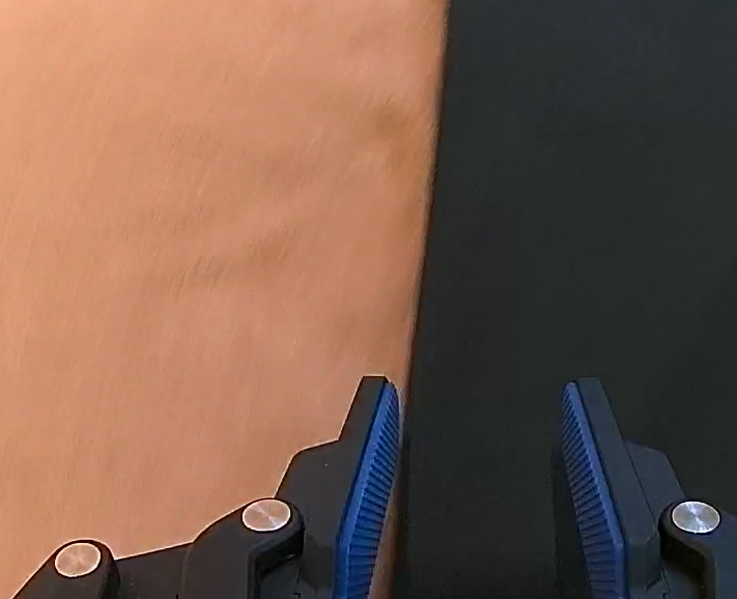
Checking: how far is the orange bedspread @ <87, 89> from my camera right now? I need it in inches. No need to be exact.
7 inches or so.
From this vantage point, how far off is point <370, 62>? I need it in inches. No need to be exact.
It's 8 inches away.
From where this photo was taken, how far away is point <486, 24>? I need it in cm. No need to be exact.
About 20 centimeters from the camera.
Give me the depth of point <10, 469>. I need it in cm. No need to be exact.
Roughly 15 centimeters from the viewpoint.
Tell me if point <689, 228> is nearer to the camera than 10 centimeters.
No.
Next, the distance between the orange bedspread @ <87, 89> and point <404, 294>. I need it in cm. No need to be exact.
Around 12 centimeters, point to point.
